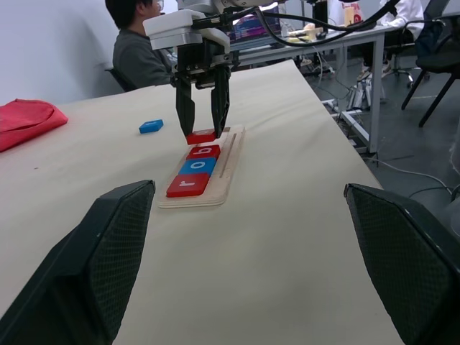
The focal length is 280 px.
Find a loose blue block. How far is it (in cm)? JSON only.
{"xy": [152, 127], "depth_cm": 40.2}
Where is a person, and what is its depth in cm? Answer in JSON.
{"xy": [136, 51], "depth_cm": 89.8}
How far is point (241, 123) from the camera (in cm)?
35.3
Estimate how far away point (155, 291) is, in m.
0.12
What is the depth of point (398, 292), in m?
0.07
